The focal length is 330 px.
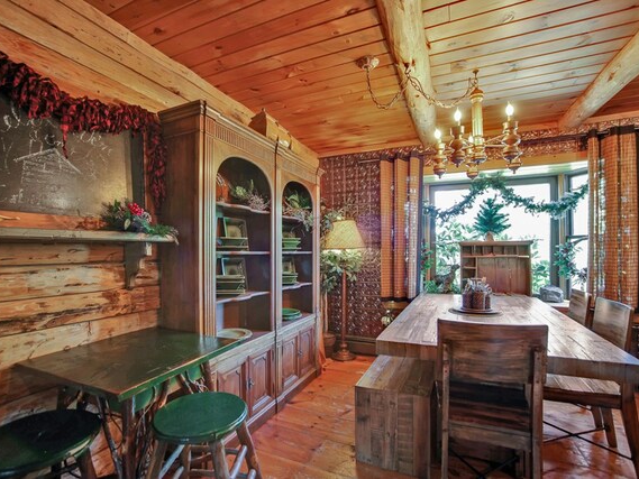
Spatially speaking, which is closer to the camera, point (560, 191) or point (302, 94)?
point (302, 94)

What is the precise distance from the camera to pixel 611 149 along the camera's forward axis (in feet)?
10.6

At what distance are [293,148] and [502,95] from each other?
190cm

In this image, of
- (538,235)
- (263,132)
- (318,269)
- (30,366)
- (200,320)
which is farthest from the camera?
(538,235)

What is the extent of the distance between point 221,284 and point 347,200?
2397 millimetres

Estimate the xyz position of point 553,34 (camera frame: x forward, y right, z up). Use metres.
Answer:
(2.08, 1.43, 1.26)

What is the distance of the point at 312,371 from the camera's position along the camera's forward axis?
10.6 ft

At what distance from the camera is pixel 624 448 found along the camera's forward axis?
7.28 ft

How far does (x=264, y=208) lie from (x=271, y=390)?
4.72ft

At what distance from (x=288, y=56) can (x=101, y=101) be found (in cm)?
121

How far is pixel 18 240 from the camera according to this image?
1363 millimetres

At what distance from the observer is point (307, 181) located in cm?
325

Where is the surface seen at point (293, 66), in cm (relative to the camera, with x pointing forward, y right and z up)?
(239, -19, 126)

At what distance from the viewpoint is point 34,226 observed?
141cm

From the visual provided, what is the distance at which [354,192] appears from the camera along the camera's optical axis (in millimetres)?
4265

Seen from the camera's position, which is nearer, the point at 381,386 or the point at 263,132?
the point at 381,386

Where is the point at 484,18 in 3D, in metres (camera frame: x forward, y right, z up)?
(1.93, 0.94, 1.27)

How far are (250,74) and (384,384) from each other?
2364 millimetres

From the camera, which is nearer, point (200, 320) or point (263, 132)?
point (200, 320)

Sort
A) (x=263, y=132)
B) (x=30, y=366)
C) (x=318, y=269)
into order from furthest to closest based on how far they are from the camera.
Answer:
(x=318, y=269) → (x=263, y=132) → (x=30, y=366)

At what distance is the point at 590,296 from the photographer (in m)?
2.59

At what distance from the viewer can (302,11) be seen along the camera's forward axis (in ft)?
6.08

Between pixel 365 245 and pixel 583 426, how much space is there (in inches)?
99.6
